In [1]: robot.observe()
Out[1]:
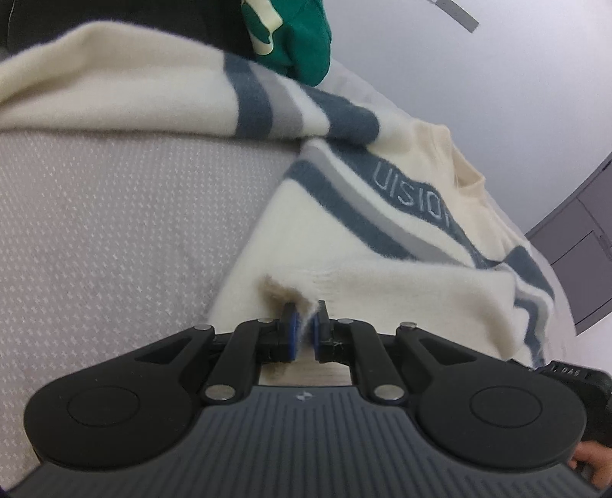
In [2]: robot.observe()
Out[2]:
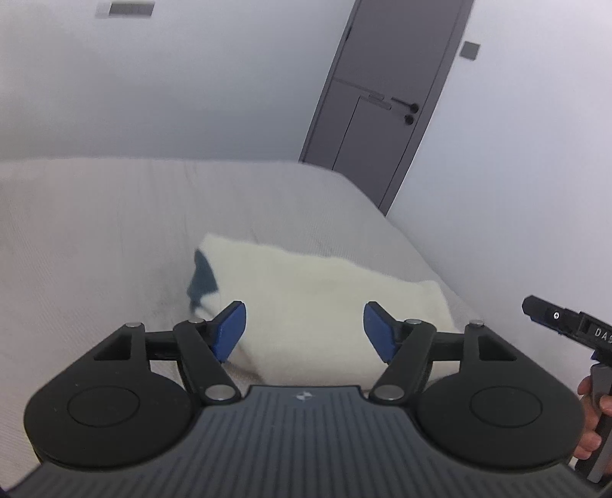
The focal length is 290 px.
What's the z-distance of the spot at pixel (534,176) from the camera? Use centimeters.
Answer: 77.6
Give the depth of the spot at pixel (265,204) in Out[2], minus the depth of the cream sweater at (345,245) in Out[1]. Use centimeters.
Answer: 49.8
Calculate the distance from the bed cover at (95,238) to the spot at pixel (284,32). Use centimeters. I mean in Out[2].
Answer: 163.1
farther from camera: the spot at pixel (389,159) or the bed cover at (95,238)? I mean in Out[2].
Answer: spot at pixel (389,159)
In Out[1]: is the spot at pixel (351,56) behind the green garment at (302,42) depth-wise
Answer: yes
